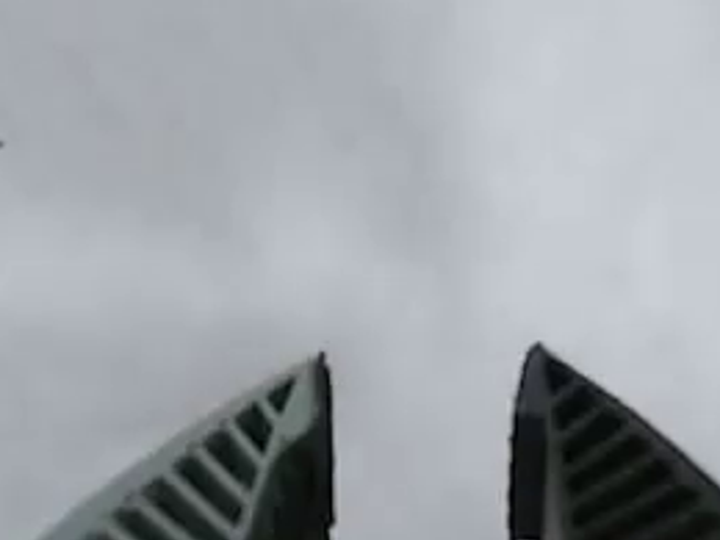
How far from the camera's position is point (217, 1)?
135 mm

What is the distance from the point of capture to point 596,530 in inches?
3.98

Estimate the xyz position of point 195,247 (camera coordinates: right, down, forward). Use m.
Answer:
(-0.019, -0.003, 0.143)

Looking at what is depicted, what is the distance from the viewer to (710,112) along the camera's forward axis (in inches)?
5.52

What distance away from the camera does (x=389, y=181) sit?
0.141 metres

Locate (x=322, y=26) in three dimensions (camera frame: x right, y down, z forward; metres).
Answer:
(-0.004, -0.027, 0.136)

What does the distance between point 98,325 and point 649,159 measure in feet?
0.216

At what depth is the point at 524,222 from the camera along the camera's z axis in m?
0.143

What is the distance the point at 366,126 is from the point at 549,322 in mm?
32

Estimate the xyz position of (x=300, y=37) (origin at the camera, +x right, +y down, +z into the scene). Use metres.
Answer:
(-0.007, -0.026, 0.137)

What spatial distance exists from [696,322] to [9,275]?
0.260 feet

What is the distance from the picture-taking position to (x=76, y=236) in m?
0.142

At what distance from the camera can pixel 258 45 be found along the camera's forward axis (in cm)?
13.7

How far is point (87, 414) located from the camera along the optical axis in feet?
0.483

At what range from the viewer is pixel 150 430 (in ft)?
0.485

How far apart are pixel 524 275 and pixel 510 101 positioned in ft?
0.067

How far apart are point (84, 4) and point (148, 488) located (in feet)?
0.183
